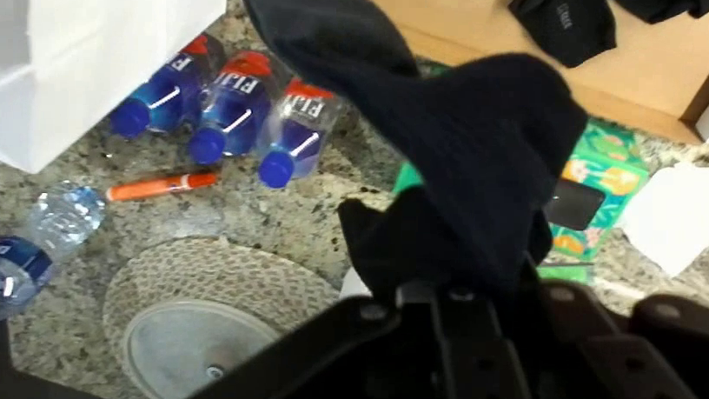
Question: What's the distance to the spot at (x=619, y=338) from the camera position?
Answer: 10.4 cm, roughly.

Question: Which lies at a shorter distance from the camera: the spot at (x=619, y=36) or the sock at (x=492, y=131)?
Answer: The sock at (x=492, y=131) is closest.

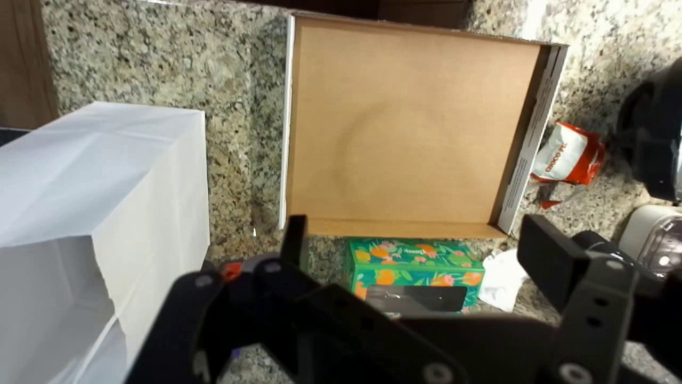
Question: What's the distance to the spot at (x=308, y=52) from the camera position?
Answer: 55.7 cm, roughly.

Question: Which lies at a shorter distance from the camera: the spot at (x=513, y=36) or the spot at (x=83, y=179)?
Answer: The spot at (x=83, y=179) is closest.

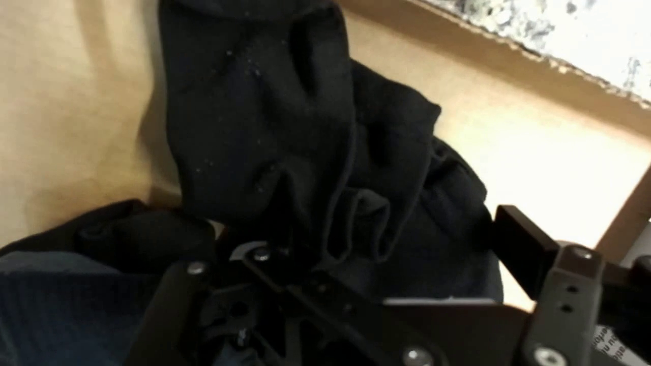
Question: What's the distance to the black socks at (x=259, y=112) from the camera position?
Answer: 15.2 cm, roughly.

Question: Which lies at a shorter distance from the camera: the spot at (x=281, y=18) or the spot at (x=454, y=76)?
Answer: The spot at (x=281, y=18) is closest.

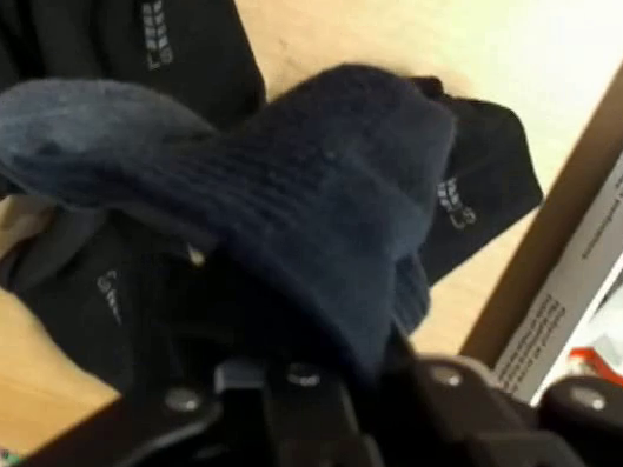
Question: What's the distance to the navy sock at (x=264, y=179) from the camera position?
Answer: 14.3 cm, roughly.

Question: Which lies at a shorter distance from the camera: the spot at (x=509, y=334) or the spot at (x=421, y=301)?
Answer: The spot at (x=421, y=301) is closest.

